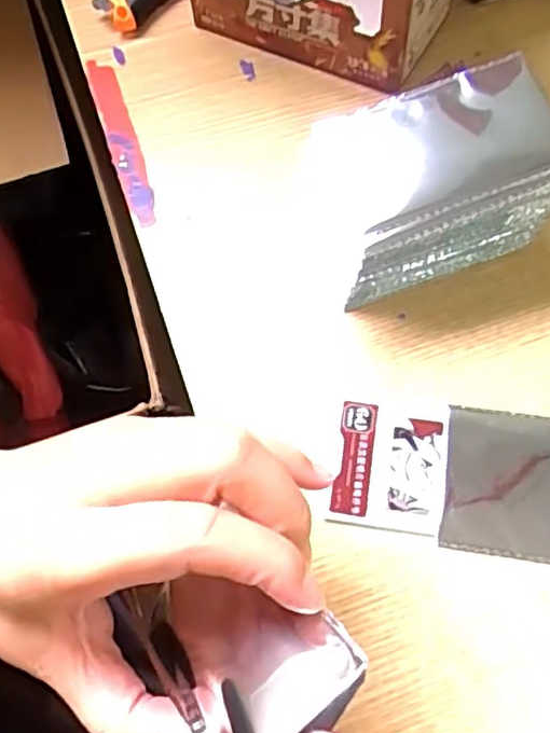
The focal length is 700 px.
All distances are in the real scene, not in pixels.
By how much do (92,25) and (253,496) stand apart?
424 mm

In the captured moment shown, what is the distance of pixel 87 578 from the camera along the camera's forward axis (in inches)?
8.04

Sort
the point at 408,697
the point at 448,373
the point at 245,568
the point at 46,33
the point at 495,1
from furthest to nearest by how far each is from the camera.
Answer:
the point at 46,33 > the point at 495,1 > the point at 448,373 > the point at 408,697 > the point at 245,568

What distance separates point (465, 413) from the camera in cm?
36.0

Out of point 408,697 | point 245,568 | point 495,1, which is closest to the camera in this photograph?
point 245,568

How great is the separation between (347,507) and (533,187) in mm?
183

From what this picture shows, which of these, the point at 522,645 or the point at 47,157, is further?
the point at 47,157

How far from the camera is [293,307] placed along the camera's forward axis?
0.391 m

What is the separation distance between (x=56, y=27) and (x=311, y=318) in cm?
68.7

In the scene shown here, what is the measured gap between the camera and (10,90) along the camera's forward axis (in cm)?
80.0

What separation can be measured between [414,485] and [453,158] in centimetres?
17.3

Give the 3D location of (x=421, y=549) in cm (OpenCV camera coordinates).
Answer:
(7.0, 8.7, 33.3)

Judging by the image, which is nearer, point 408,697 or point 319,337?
point 408,697

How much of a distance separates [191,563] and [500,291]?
0.260m

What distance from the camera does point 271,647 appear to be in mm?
264

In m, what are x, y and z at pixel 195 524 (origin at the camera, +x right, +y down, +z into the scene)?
(-0.023, 0.046, 0.203)

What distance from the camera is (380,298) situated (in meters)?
0.391

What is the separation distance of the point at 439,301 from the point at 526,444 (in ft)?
0.304

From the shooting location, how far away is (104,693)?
9.18 inches

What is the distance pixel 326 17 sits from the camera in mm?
424

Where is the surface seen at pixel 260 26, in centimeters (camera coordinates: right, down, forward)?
(-1.0, -22.7, 45.9)

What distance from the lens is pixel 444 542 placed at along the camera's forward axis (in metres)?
0.334

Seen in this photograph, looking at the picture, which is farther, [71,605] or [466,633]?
[466,633]
